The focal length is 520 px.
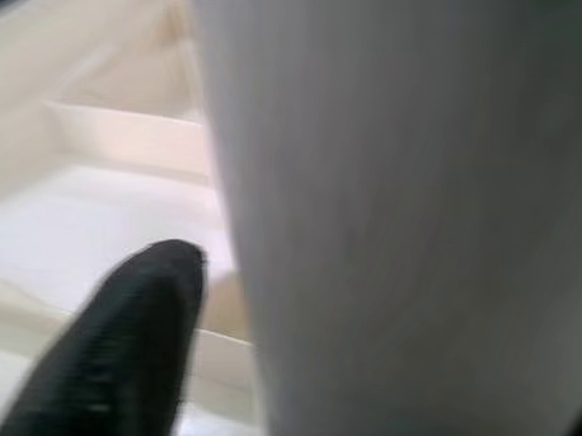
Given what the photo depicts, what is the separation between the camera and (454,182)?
0.043 m

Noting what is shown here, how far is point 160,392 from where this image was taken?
73mm

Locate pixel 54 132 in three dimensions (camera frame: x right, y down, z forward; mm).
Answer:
(-133, -48, 284)

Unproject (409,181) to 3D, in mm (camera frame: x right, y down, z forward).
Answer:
(10, -3, 44)

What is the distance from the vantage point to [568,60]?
39 millimetres

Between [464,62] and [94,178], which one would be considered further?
[94,178]

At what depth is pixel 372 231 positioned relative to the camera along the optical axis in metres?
0.048

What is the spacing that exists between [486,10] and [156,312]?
60mm

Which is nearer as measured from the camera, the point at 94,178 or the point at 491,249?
the point at 491,249

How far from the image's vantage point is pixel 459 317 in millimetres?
48

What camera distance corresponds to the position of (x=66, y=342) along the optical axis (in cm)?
6.8

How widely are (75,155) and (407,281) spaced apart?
272 millimetres

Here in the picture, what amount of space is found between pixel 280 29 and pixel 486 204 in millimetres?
25

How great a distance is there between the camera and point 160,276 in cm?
8.1

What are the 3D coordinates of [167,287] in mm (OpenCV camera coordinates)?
(-19, 11, 81)

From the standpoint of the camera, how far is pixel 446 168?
0.139ft

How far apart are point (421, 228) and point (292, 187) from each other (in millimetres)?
15

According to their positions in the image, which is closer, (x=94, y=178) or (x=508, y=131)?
(x=508, y=131)

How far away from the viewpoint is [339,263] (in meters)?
0.052

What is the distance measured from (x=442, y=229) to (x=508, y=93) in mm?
12
